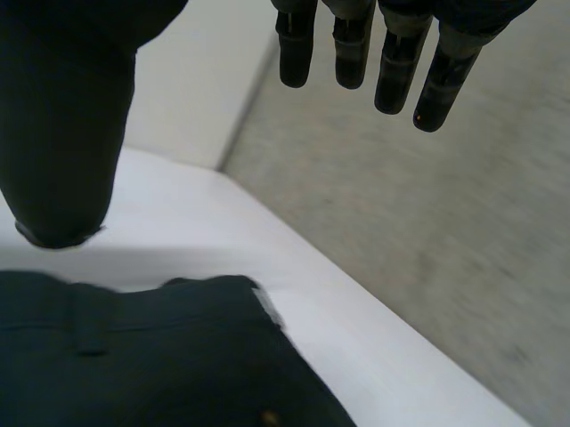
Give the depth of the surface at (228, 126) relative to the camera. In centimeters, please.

Its depth is about 93.4 centimeters.

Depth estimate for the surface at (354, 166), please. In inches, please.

Looks like 28.3 inches.

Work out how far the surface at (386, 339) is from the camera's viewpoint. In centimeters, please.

It's about 53.0 centimeters away.

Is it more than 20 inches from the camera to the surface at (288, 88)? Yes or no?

yes

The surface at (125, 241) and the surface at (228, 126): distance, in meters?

Close to 0.551 meters.

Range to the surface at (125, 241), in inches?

About 17.9 inches from the camera.

